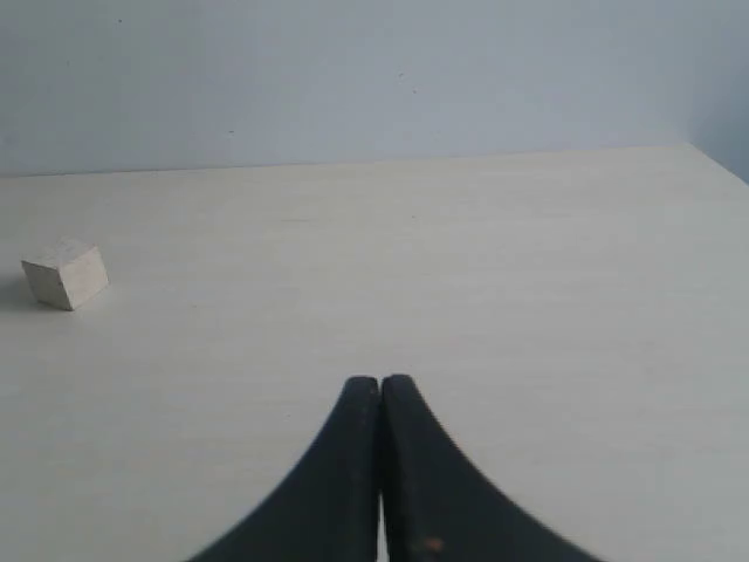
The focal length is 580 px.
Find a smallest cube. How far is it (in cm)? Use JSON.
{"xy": [66, 275], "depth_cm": 43.7}
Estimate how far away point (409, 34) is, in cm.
60.9
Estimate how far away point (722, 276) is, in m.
0.476
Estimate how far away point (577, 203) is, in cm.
58.7
